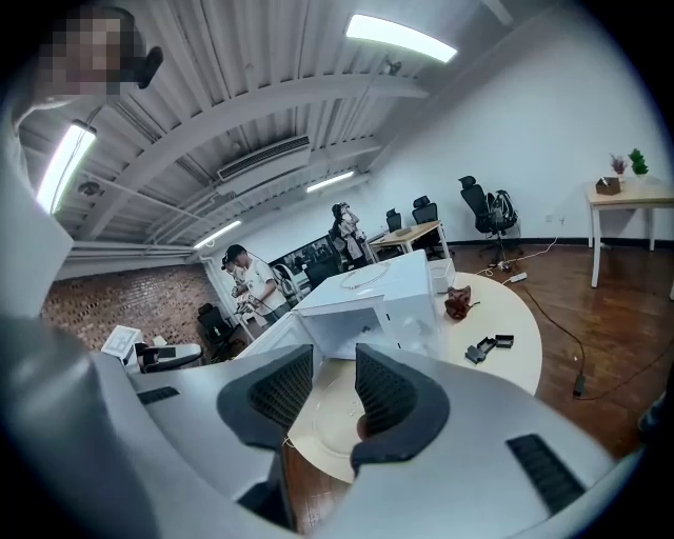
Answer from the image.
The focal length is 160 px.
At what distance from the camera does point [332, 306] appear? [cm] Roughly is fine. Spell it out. forty-five centimetres
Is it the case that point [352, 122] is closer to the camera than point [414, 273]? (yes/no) no
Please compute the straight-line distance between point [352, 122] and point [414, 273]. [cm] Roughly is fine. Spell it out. three hundred twenty-three centimetres
